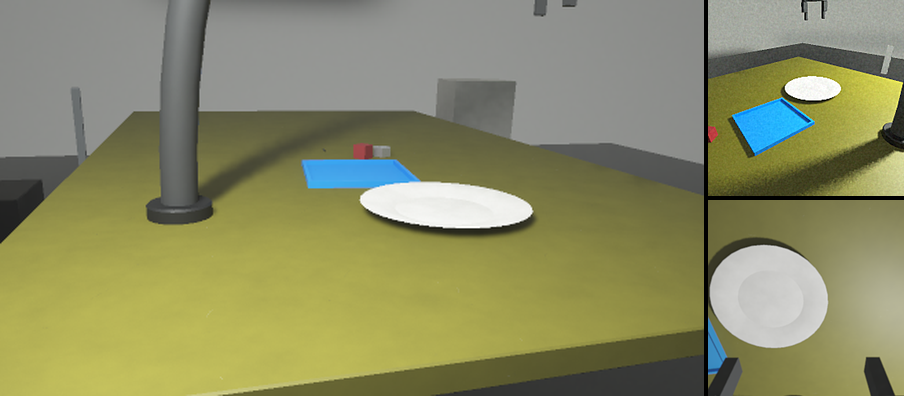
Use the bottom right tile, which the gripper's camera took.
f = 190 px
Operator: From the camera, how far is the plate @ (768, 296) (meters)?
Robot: 0.418 metres
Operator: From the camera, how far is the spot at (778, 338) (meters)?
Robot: 0.464 metres
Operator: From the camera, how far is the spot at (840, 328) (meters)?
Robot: 0.465 metres
